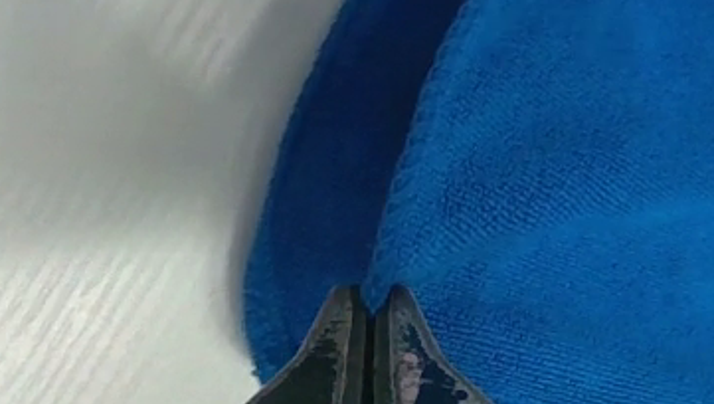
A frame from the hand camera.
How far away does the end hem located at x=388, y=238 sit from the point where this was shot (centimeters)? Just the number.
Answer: 18
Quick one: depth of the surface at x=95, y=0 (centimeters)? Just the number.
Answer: 14
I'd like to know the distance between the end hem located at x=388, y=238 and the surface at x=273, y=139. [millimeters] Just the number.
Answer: 33
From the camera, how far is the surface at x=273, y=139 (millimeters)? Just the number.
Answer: 162
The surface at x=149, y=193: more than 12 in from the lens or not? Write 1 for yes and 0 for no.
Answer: 0
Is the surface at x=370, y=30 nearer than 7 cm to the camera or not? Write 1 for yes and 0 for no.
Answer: 0
